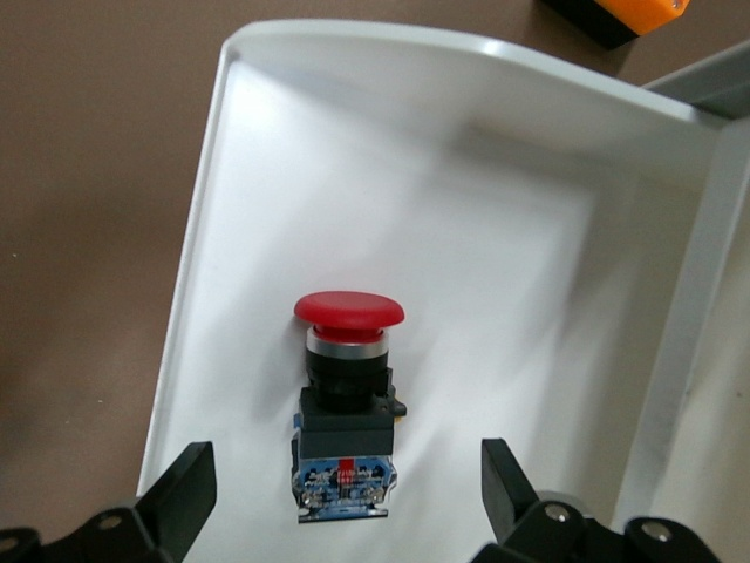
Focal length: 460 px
Euclidean distance, fingertips → the red cap near <353, 317>? (in centimetres)
Answer:
5.1 centimeters
